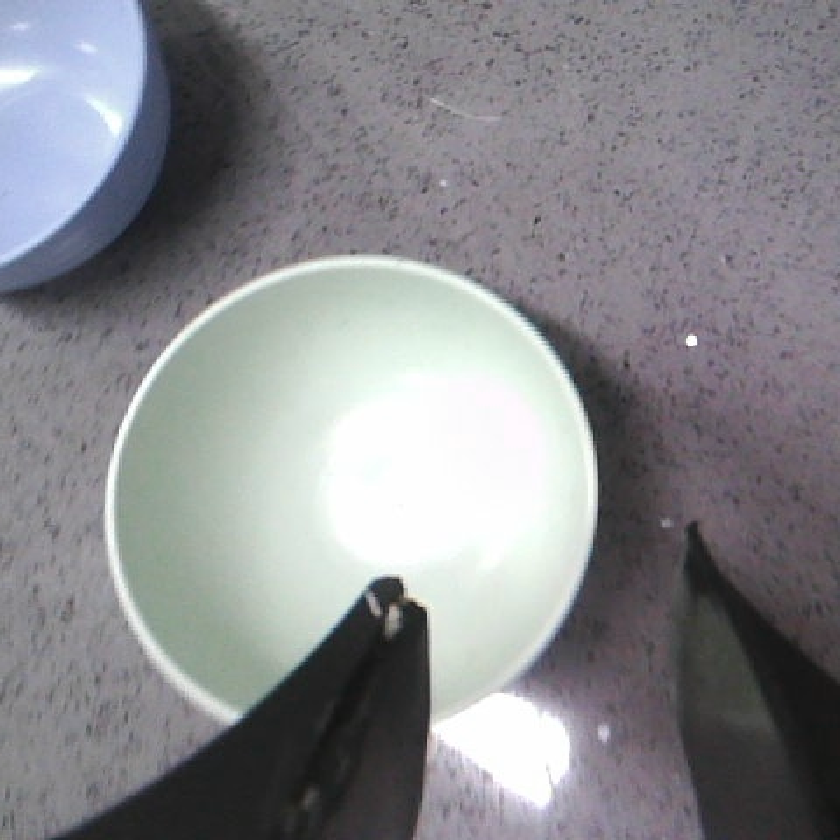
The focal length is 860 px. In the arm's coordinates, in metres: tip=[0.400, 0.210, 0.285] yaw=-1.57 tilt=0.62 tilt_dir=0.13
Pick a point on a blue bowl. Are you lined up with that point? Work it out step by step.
Blue bowl: pixel (70, 95)
Going straight down, the gripper lands at: (595, 628)
Offset right in the picture ≈ -0.182 m
Offset up in the picture ≈ 0.192 m
Picture right, in the arm's axes = (cos(yaw), sin(yaw)) = (cos(-1.57), sin(-1.57)) = (0.001, -1.000)
Picture up, in the arm's axes = (-sin(yaw), cos(yaw)) = (1.000, 0.001)
Move = offset right × picture right + offset up × picture up = -0.182 × (0.001, -1.000) + 0.192 × (1.000, 0.001) = (0.192, 0.182) m
Goal = tip + move = (0.400, 0.210) + (0.192, 0.182) = (0.592, 0.392) m
Distance to move = √(0.192² + 0.182²) = 0.265 m
Lined up (within 0.02 m)? 0.265 ≥ 0.02, so no
